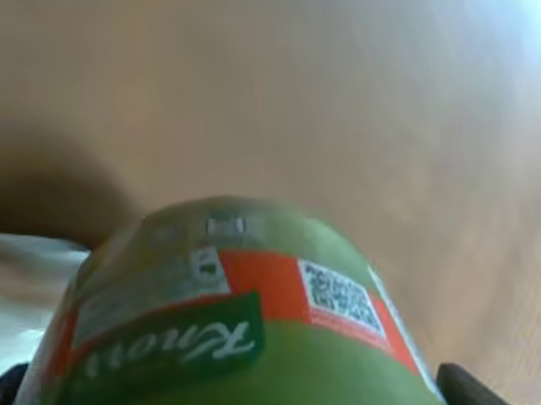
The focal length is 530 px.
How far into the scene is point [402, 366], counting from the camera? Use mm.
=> 76mm.
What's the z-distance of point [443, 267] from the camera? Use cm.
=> 20.9cm.
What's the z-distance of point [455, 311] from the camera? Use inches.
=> 8.6in.
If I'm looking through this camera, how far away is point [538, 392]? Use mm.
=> 236mm.
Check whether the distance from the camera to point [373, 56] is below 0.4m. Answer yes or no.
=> Yes.
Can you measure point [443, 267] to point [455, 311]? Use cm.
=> 2.2cm.
